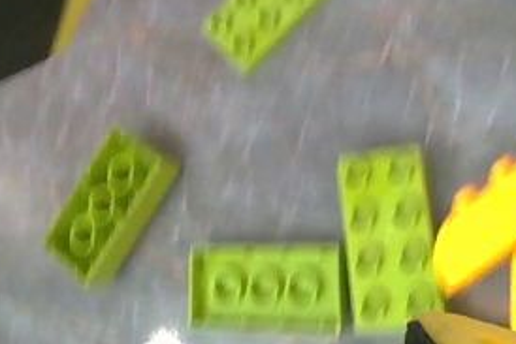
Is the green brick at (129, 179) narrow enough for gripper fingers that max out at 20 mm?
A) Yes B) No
B

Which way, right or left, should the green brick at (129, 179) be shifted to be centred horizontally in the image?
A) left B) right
B

